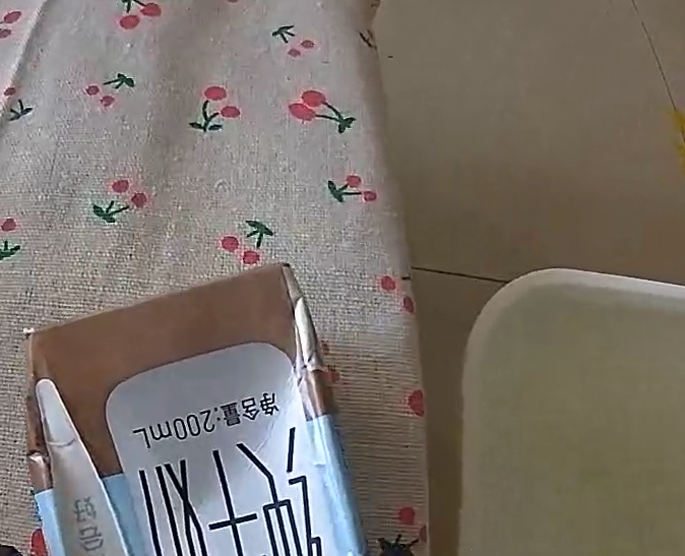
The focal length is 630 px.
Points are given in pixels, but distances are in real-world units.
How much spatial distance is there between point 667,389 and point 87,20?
0.279 m

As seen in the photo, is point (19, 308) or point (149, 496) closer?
point (149, 496)

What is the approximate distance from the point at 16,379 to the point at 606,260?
1.705 feet

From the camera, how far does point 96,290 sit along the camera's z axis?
5.50 inches

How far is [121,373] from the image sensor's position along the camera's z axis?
10.2 centimetres

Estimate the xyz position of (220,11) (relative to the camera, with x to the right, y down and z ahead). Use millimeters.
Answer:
(-35, -87, 188)

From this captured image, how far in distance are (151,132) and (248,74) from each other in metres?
0.035

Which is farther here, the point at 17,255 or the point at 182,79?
the point at 182,79

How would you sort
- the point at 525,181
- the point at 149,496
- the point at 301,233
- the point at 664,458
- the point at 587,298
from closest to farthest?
the point at 149,496, the point at 301,233, the point at 587,298, the point at 664,458, the point at 525,181

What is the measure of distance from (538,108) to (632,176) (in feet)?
0.378

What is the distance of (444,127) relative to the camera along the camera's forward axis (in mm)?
578

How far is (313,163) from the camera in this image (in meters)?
0.166

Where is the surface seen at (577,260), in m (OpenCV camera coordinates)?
(0.210, -0.022, 0.534)

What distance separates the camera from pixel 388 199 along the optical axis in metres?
0.165

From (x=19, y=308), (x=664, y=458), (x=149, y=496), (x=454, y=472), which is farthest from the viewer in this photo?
(x=664, y=458)

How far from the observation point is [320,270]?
15.2 cm

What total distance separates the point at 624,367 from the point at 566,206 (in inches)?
13.25

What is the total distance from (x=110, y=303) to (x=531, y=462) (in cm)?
18.5

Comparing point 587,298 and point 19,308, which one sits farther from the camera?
point 587,298

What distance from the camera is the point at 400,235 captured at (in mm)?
162

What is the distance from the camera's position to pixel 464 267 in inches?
20.34

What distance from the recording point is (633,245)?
1.805ft

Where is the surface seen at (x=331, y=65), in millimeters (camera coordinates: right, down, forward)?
(-1, -65, 184)
